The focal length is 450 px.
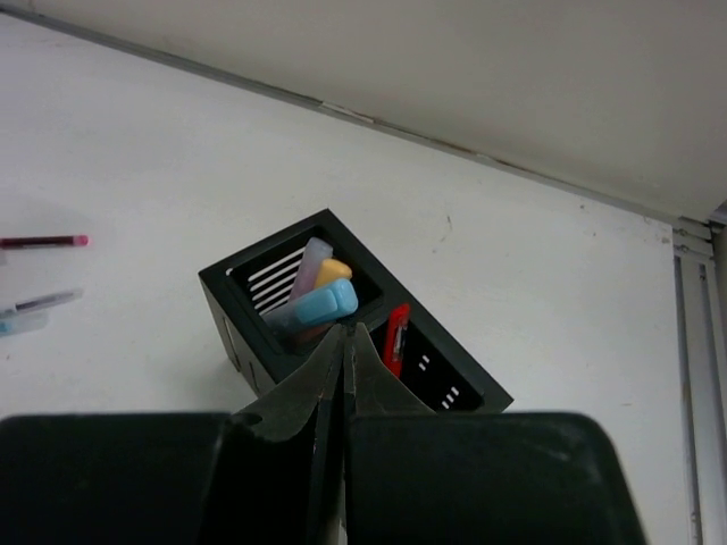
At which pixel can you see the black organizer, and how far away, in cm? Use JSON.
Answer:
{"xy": [233, 329], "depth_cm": 29.0}

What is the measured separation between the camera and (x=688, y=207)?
571 millimetres

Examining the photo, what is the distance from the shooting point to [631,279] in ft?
1.62

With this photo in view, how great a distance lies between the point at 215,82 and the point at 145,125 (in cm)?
12.8

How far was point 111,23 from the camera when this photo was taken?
26.53 inches

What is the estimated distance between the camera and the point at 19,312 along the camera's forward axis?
0.41 m

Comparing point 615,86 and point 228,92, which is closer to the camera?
point 615,86

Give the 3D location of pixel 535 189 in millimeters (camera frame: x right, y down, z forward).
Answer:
(215, -110, 567)

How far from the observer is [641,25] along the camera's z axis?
0.45m

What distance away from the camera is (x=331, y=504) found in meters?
0.06

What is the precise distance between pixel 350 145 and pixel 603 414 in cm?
41.9

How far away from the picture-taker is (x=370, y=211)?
518 mm

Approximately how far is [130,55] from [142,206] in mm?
324

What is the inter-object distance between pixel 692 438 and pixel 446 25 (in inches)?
19.34

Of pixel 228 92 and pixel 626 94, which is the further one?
pixel 228 92

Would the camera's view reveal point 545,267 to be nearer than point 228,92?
Yes

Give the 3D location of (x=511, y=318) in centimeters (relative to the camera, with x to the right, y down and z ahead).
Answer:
(14.7, 4.3, 45.0)

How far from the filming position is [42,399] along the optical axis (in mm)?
363
